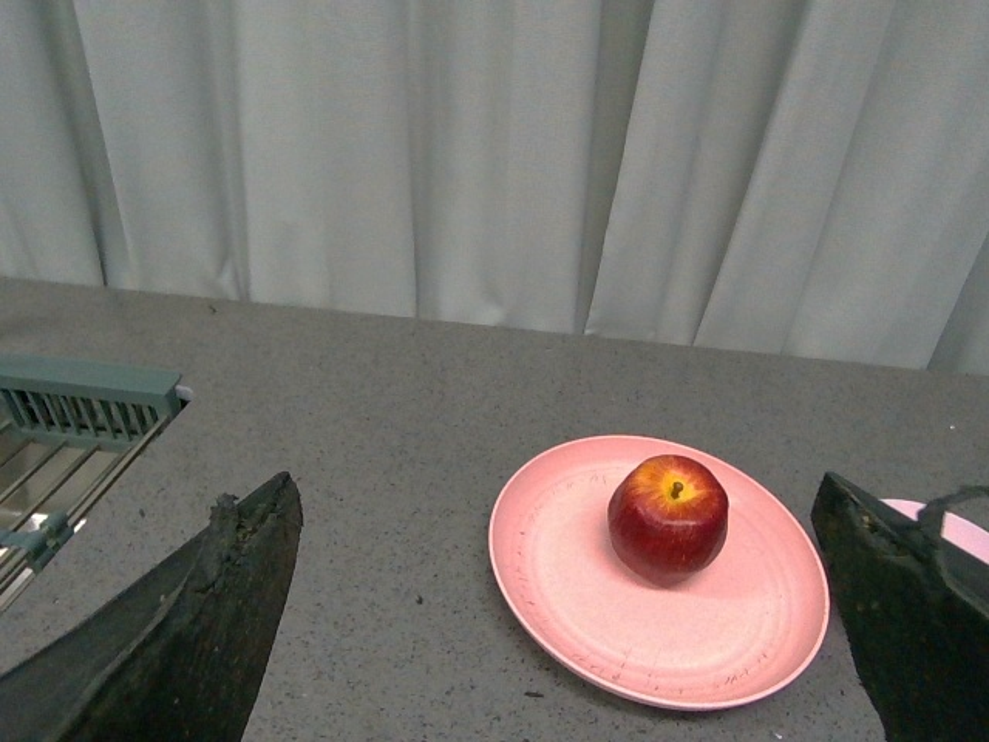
In the wrist camera image, the vertical offset of the wide salmon-pink plate at [719, 640] from the gripper's pointing line is 273 millimetres down.
The gripper's remaining advance to be level with the wide salmon-pink plate at [719, 640] is 177 millimetres.
To reach the wide salmon-pink plate at [719, 640], the hand has to go right.
